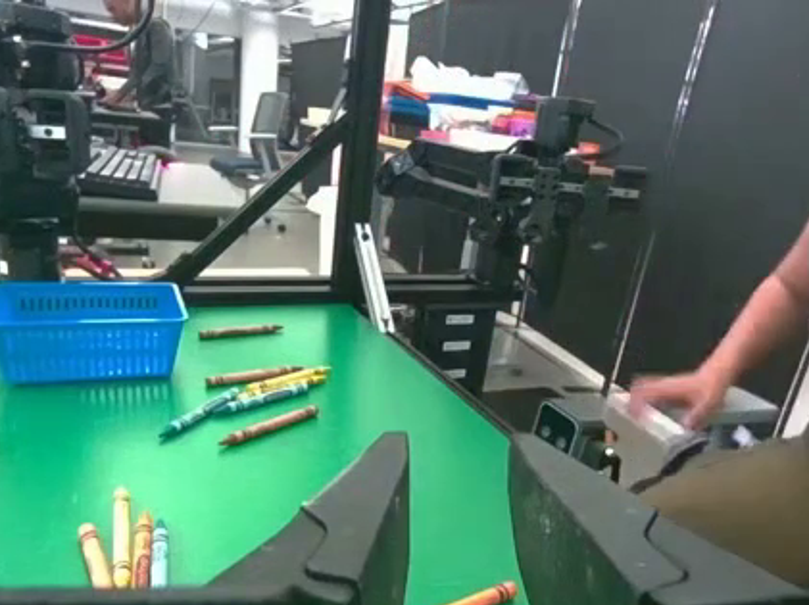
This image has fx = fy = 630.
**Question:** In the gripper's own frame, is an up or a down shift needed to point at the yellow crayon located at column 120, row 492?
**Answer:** Shift down.

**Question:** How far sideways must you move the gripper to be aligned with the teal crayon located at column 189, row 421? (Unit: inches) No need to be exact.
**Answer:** Best guess: 7 in left.

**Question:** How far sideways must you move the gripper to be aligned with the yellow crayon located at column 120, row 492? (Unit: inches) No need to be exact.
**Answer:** Best guess: 7 in left.

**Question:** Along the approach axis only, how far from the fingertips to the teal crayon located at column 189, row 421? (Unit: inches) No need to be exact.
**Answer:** 13 in or so.

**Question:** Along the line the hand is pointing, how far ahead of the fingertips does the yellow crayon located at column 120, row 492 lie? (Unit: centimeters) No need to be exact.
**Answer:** That'd be 22 cm.

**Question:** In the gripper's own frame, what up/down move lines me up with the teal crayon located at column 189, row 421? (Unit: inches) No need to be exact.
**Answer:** You'd move 6 in down.

